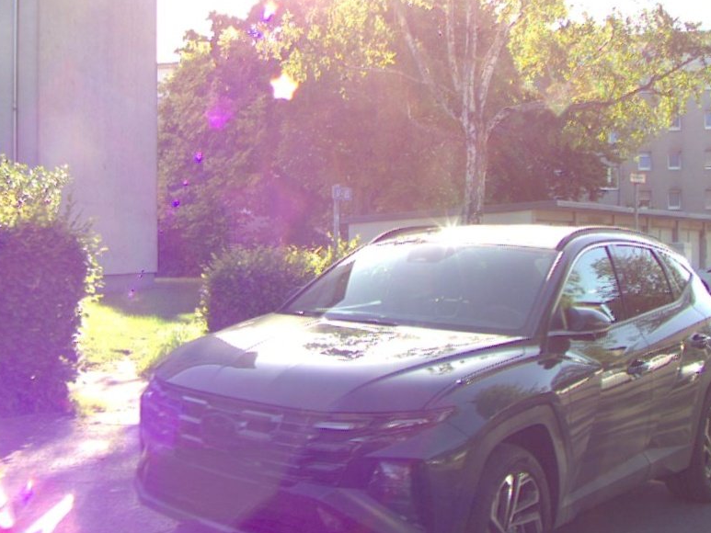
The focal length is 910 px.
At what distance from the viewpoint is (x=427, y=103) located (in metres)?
33.2

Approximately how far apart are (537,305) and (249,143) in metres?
36.8

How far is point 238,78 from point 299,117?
12.7 metres

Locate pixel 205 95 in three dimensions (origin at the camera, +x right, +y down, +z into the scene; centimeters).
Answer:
(-681, -755, 4130)

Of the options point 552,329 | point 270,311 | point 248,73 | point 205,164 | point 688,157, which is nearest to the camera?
point 552,329

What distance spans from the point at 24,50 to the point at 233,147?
22011mm

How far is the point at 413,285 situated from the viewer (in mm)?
6360

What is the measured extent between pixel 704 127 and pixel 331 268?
225ft

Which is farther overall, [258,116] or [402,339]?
[258,116]

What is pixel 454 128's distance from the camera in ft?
93.0

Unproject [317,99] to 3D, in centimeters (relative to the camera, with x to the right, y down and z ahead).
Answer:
(-139, -566, 3254)

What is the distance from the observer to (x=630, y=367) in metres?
5.10

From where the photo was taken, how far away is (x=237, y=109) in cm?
4301

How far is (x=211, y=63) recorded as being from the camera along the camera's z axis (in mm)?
41977

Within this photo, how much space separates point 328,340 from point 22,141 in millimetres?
18751

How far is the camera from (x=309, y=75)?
91.8 feet

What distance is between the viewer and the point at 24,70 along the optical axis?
20.9 m

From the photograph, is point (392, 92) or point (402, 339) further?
point (392, 92)

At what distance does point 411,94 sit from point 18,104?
13375 mm

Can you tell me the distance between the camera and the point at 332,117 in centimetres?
3353

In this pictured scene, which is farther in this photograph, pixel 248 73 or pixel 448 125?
pixel 248 73

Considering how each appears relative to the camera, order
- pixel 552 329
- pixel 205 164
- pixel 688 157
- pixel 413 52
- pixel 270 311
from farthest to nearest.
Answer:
pixel 688 157 → pixel 205 164 → pixel 413 52 → pixel 270 311 → pixel 552 329

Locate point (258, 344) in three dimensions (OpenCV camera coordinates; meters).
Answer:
(-0.46, 0.35, 4.32)
